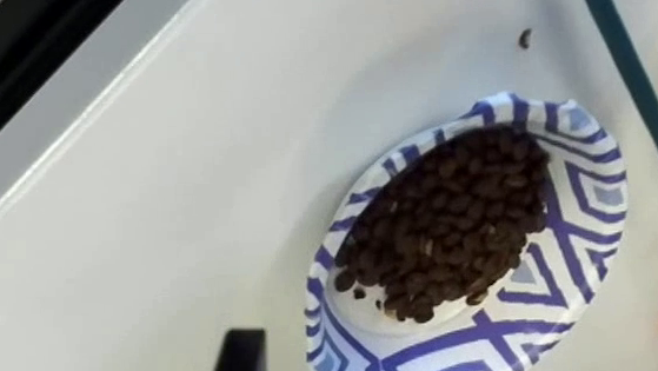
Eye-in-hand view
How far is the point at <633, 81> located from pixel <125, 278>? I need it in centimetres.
Approximately 20.1 cm.

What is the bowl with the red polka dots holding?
The bowl has a blue and white geometric pattern, not red polka dots, and it holds small dark brown pieces that look like beans.

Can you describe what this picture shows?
A patterned bowl holding a pile of small dark brown pieces sits on a pale surface, with one loose piece lying nearby and dark objects at the edges of the view.

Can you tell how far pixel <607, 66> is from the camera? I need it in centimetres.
Approximately 36.0 cm.

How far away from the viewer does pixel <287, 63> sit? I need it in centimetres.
Approximately 29.1 cm.

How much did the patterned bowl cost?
I can't tell the bowl's price from the photo.

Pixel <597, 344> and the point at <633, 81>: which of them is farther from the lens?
Pixel <597, 344>.

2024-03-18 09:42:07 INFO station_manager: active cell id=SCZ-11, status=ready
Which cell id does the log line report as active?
The active cell id is SCZ-11.

